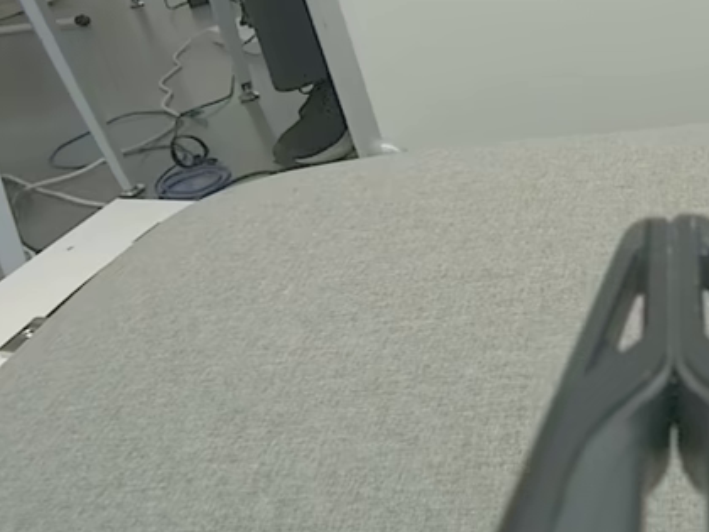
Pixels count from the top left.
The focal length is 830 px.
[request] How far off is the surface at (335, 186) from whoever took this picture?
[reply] 51.4 cm
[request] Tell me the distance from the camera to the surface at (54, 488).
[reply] 36.5 cm
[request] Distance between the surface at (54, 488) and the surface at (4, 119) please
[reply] 186.9 cm
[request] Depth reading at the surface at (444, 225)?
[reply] 42.2 cm
